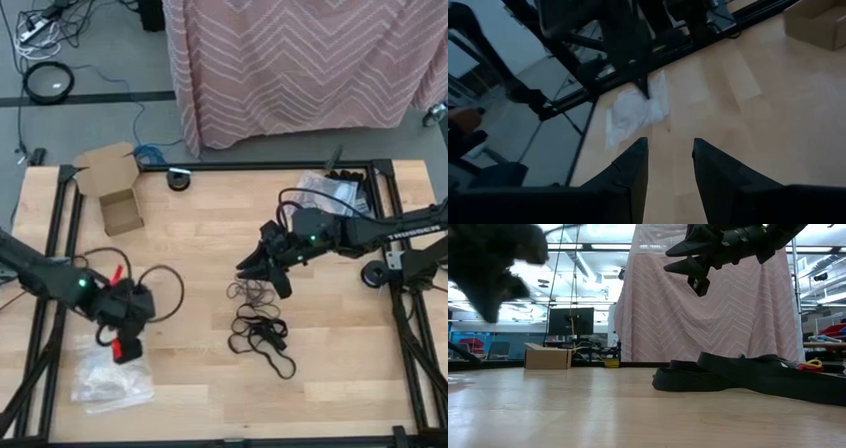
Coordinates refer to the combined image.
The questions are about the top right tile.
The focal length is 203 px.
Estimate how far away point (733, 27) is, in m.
0.49
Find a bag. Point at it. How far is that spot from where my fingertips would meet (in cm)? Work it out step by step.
Where the fingertips would meet: at (668, 147), depth ≈ 10.9 cm
Bag: at (628, 118), depth ≈ 49.1 cm
Ahead = object depth − fingertip depth = 49.1 − 10.9 = 38.2 cm
Right of the fingertips ≈ -5.9 cm
Down from the fingertips ≈ -0.5 cm
Distance = √(ahead² + right² + down²) = √(38.2² + (-5.9)² + (-0.5)²) = 38.7 cm
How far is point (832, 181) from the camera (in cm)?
21.9
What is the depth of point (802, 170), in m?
0.24
